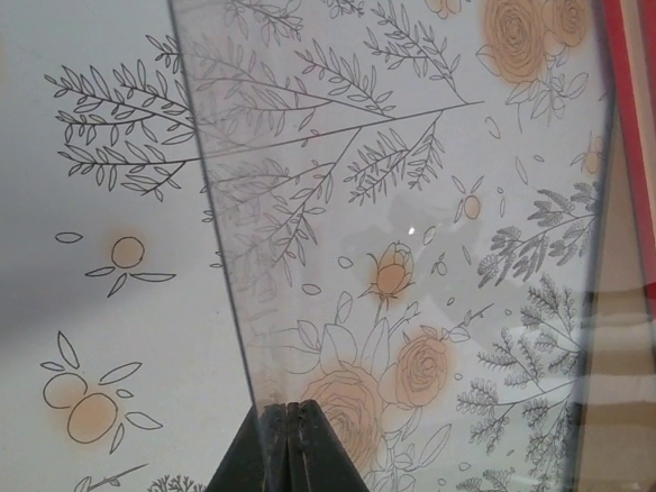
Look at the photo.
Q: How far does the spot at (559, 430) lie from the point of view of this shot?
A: 235 mm
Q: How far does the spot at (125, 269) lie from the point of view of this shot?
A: 119 mm
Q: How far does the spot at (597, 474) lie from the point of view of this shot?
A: 249 mm
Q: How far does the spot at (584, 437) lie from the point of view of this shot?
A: 244 mm
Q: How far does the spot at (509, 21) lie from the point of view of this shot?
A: 205 mm
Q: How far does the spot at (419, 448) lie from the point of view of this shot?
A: 182 mm
